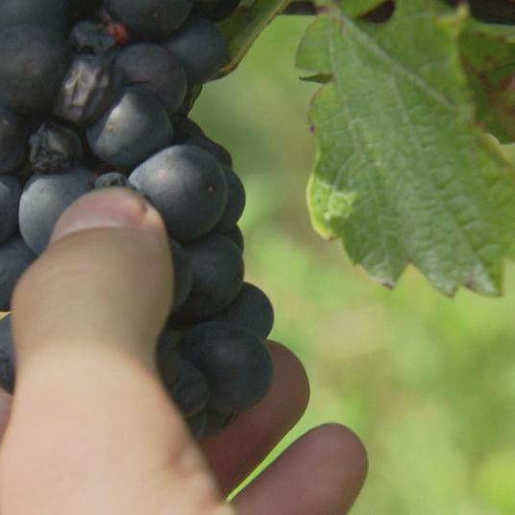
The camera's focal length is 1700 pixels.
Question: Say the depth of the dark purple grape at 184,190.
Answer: 25.5 centimeters

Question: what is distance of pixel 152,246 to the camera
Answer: 24.7 centimeters

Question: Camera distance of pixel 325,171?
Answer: 26.0 centimeters

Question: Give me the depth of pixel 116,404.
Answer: 24.1 centimeters

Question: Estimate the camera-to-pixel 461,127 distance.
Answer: 25.0 centimeters

